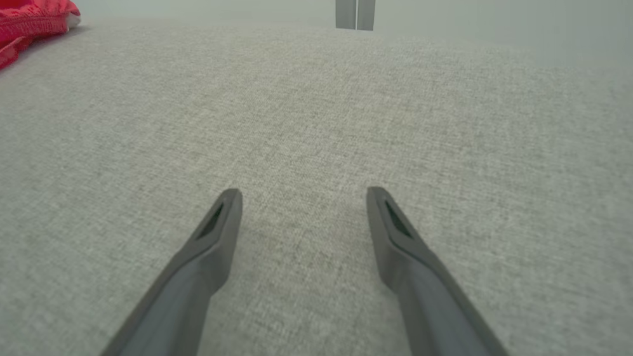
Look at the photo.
What distance is the spot at pixel (587, 32) from the camera at in centimeters? Number only. Answer: 48.8
whether the spot at pixel (108, 74) is farther from the viewer than the spot at pixel (319, 1)
Write 1 for yes and 0 for no. Answer: 0
Let me know whether the spot at pixel (628, 353) is farther from the camera than 6.3 centimetres. Write 1 for yes and 0 for no. Answer: 1
I need to know: is the spot at pixel (277, 136) nearer the camera than the spot at pixel (195, 278) is? Write 1 for yes and 0 for no. Answer: 0
